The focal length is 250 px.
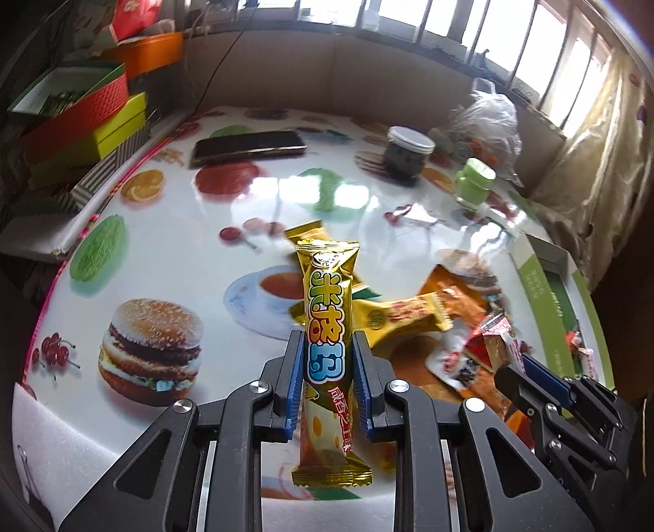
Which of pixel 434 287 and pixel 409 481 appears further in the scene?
pixel 434 287

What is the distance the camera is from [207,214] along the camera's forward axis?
9.10 inches

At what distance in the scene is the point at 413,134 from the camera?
0.314 meters

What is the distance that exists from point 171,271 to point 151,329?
0.054m

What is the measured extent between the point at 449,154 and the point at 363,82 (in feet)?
0.812

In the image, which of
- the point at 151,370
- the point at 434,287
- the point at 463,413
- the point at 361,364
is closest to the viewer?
the point at 463,413

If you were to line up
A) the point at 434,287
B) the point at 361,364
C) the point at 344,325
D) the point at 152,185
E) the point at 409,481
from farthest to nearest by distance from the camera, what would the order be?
1. the point at 152,185
2. the point at 434,287
3. the point at 344,325
4. the point at 361,364
5. the point at 409,481

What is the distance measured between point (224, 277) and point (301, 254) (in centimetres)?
8.7

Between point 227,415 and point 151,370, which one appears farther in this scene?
point 151,370

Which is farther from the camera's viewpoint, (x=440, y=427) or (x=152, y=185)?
(x=152, y=185)

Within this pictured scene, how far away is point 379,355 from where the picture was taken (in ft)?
0.570

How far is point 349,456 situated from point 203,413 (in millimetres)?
63

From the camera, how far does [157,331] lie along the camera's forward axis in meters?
0.155

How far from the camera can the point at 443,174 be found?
0.379m

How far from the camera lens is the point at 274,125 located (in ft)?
1.281

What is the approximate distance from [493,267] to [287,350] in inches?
10.79

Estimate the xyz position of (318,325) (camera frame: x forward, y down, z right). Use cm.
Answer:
(11.3, 2.3, -0.3)

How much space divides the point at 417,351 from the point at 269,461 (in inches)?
5.21

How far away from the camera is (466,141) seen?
0.417m

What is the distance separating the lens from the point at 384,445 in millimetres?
137

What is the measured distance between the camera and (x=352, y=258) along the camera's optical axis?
0.133 m

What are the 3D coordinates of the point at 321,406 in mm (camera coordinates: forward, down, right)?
(96, 56, -1)

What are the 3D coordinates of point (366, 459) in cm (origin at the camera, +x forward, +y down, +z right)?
(13.0, 12.0, 2.7)
